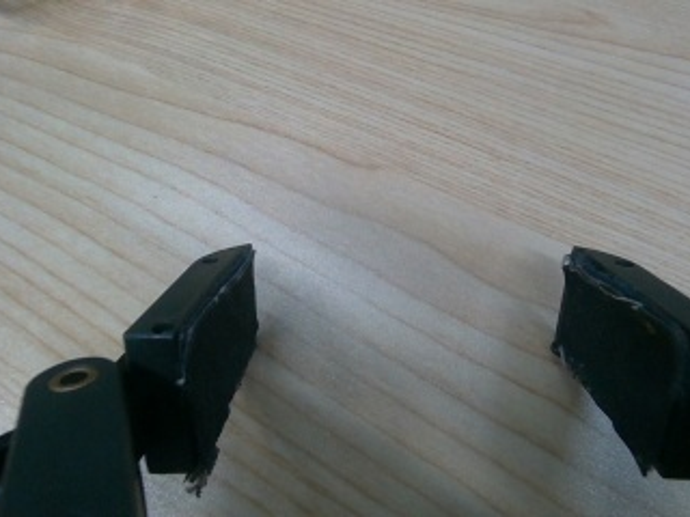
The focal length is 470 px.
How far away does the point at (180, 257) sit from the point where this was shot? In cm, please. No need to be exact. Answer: Approx. 12 cm
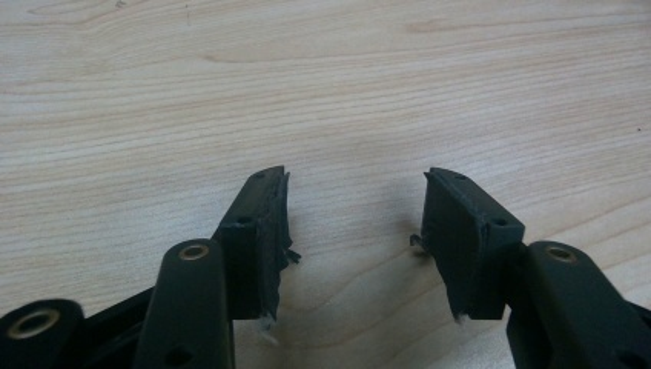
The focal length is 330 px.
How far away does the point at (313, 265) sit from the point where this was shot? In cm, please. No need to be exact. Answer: Approx. 10 cm
